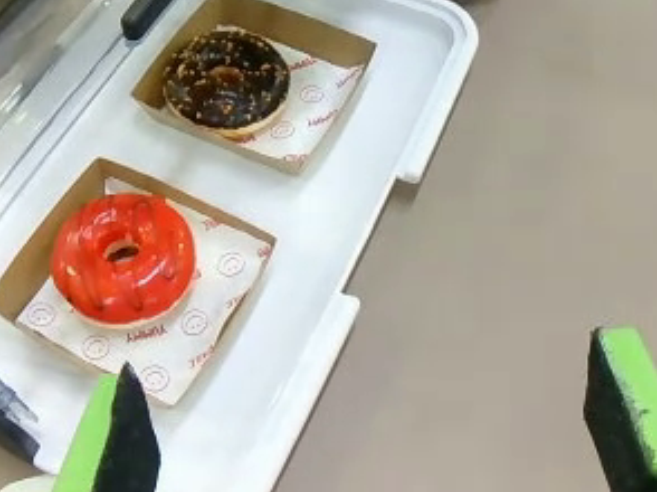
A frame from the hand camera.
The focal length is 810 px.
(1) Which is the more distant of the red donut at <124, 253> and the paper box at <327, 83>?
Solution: The paper box.
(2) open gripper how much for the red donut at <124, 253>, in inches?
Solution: 3.5 in.
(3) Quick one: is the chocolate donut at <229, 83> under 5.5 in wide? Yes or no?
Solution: Yes.
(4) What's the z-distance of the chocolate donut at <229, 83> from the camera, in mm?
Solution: 591 mm.
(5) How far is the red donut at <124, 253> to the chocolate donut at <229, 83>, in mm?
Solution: 155 mm.
